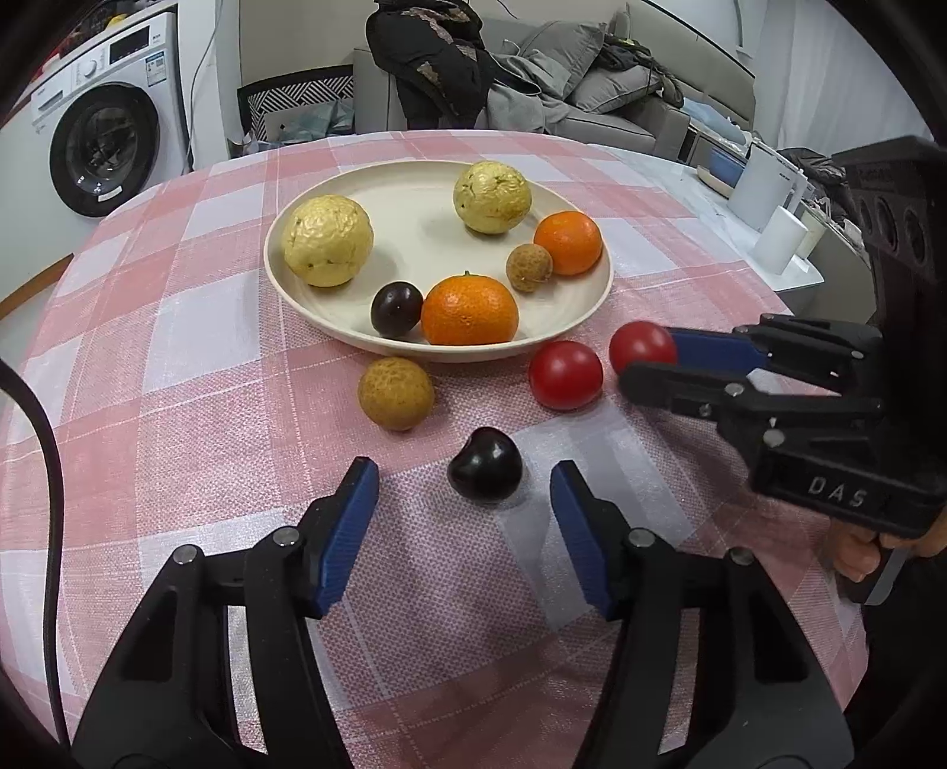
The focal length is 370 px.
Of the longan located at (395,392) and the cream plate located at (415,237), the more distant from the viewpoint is the cream plate.
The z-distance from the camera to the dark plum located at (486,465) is 12 cm.
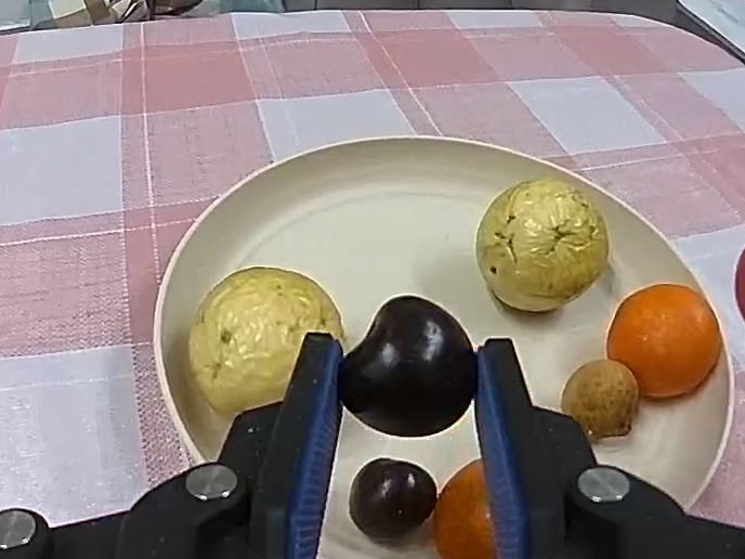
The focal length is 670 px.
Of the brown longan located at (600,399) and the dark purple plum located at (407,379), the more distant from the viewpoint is the brown longan.
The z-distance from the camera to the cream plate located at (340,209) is 28 cm.
